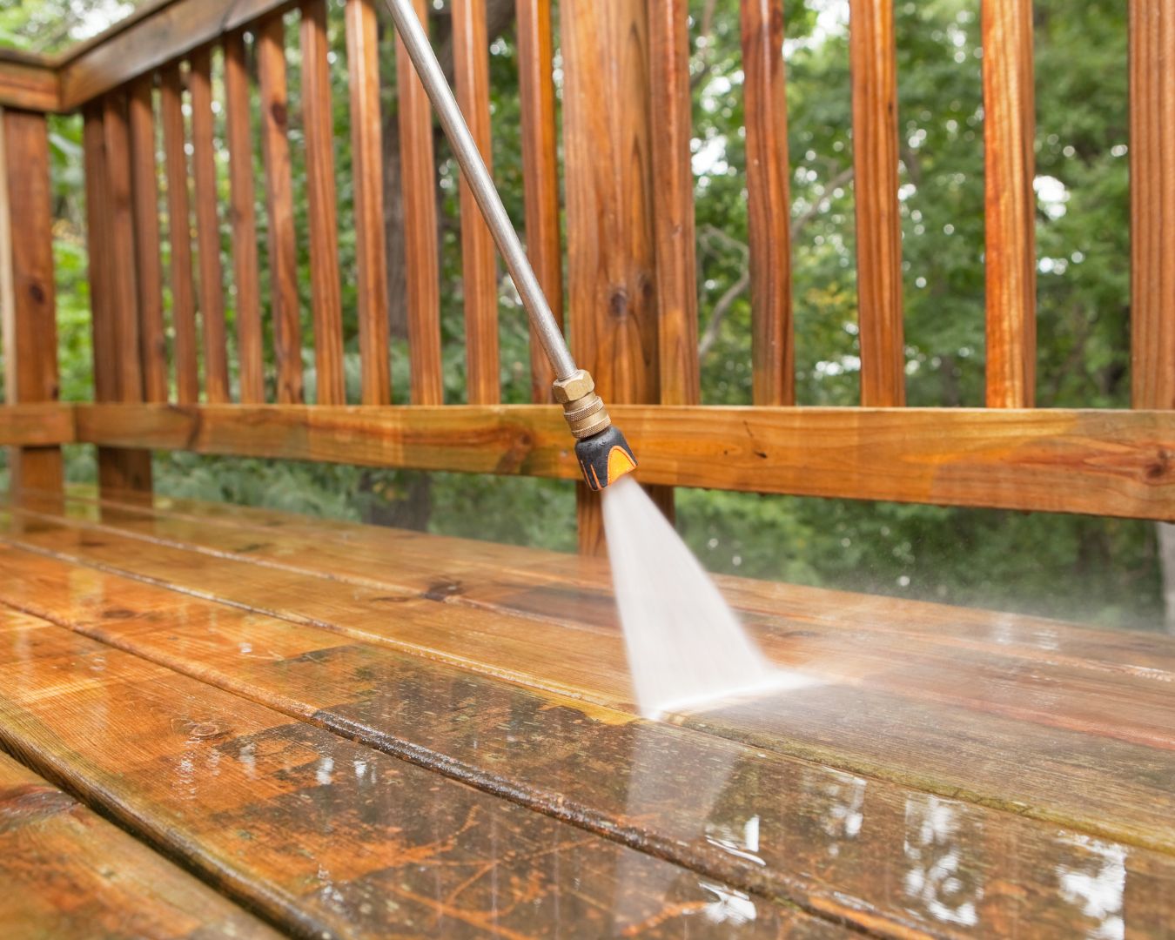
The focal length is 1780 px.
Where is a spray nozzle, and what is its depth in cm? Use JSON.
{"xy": [594, 432], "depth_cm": 107.2}
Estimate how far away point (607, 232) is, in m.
1.406
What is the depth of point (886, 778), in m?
0.935
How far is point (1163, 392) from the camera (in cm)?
113.8
